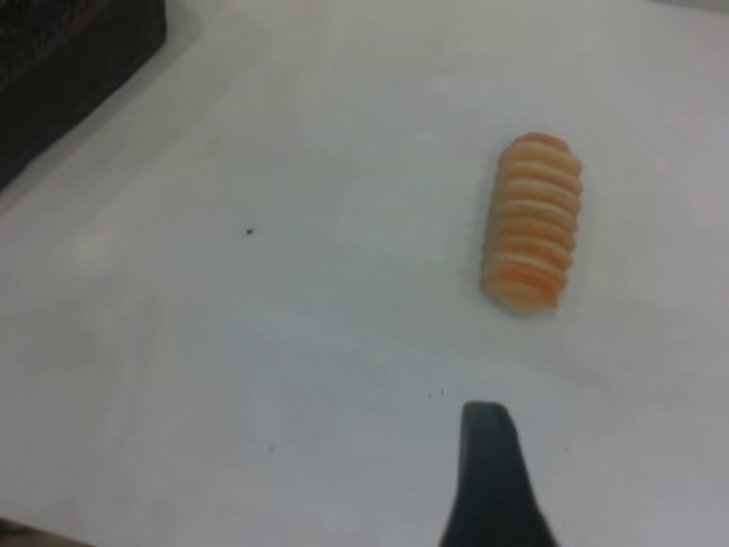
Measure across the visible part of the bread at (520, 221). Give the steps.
Actual size ≈ 6.1 cm
Edge pixels: (489, 216), (575, 230)
Apparent size = √((575 - 489)² + (230 - 216)²) = 87 px
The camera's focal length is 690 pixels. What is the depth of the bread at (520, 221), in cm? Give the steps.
Distance = focal length · actual size / apparent size = 690 · 6.1 / 87 = 48.4 cm
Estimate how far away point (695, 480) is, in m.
0.443
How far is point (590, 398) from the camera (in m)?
0.470
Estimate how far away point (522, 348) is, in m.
0.489
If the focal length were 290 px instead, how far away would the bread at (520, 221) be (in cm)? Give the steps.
Distance = focal length · actual size / apparent size = 290 · 6.1 / 87 = 20.3 cm
